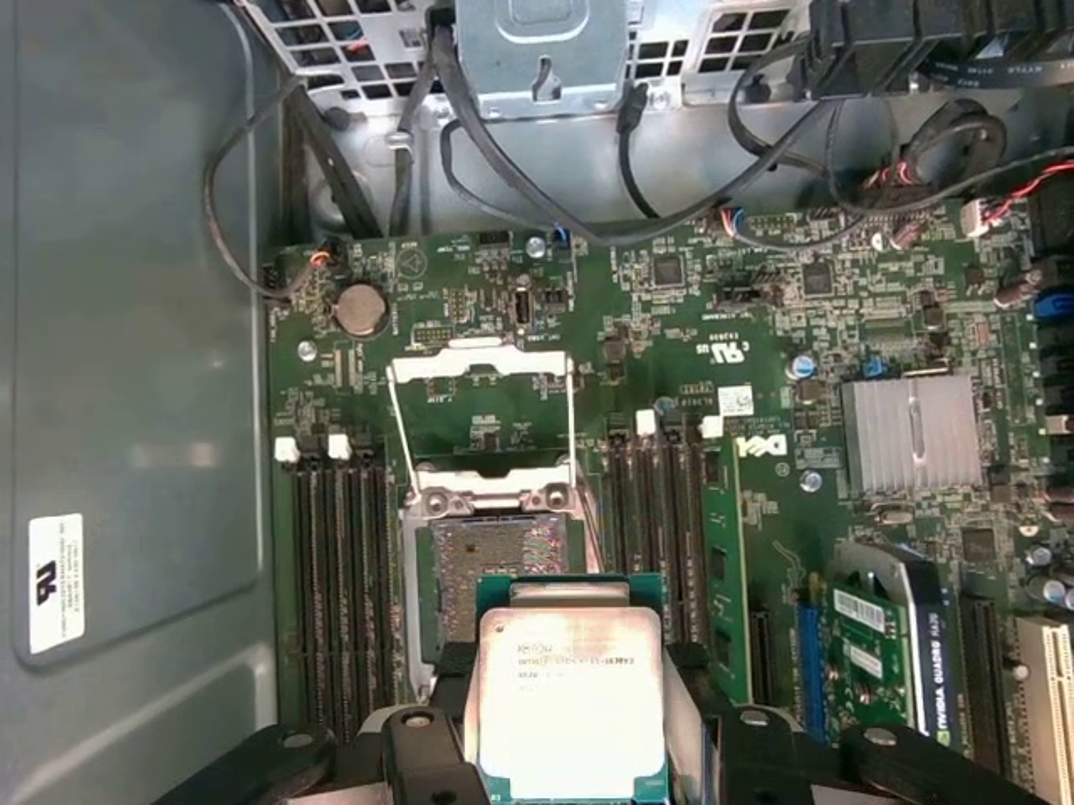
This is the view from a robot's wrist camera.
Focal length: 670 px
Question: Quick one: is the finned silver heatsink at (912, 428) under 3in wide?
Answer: yes

